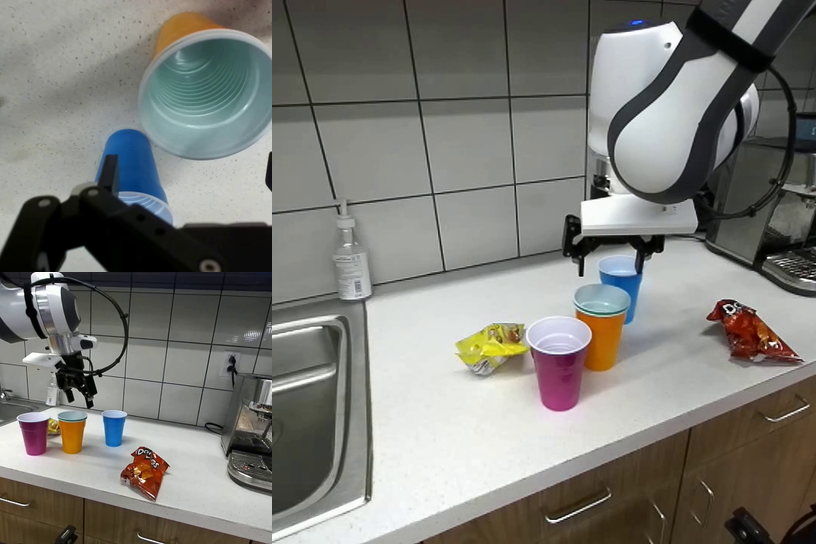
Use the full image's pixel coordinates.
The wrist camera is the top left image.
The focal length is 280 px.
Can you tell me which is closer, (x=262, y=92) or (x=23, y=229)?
(x=23, y=229)

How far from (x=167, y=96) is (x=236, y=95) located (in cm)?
5.6

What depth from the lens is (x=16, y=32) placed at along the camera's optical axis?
269mm

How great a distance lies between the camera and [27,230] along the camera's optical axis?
9.4cm

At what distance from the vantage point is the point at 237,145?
0.200 m

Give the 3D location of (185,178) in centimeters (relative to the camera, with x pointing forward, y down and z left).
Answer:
(37.9, 5.8, -6.9)

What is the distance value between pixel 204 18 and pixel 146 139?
0.148 metres

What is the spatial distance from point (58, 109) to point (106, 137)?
0.065 m

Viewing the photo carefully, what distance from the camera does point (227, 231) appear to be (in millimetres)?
93

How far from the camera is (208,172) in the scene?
0.371 m

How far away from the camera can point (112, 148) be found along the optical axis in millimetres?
302

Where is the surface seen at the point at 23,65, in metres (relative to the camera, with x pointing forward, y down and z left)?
(0.288, -0.073, 0.117)

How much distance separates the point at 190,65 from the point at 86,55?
4.09 inches

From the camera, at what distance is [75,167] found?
1.216 ft

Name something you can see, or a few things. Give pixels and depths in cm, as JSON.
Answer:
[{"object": "pale teal cup", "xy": [206, 95], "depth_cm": 23.8}]

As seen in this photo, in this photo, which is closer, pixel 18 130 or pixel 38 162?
pixel 18 130

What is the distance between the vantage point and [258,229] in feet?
0.305

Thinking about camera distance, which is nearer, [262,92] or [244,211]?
[262,92]
